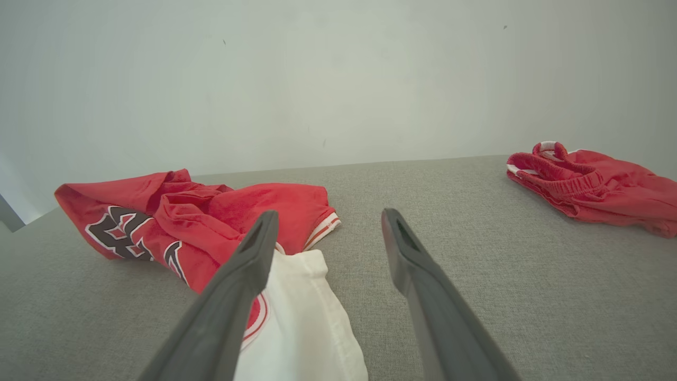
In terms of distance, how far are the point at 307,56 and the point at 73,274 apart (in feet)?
1.782

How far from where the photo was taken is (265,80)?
588 millimetres

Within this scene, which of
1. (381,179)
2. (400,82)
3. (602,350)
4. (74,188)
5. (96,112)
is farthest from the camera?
(96,112)

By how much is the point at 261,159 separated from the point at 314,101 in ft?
0.692

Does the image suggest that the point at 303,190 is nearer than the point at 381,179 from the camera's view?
Yes

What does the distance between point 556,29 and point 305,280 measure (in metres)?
0.649

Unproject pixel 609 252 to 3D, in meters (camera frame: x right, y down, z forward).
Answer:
(0.254, 0.039, 0.229)

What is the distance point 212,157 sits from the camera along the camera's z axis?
707mm

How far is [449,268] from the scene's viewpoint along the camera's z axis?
0.773 ft

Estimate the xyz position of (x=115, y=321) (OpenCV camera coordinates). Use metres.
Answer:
(-0.211, 0.106, 0.236)

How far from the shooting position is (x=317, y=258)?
206mm

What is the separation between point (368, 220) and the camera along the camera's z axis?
30.7 centimetres

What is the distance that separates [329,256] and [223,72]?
55.3 cm

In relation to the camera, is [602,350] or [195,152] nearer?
[602,350]

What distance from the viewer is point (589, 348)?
0.546 ft

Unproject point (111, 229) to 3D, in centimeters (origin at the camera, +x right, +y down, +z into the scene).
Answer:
(-23.1, 2.0, 25.6)

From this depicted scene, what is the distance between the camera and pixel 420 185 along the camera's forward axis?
0.367 meters

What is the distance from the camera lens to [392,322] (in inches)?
7.97

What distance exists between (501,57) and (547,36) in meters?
0.086

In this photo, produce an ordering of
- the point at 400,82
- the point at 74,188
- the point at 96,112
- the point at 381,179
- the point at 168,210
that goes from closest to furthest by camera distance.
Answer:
the point at 168,210 → the point at 74,188 → the point at 381,179 → the point at 400,82 → the point at 96,112

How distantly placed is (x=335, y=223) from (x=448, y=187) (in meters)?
0.173

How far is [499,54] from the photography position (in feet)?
1.633

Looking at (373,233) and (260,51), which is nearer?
(373,233)
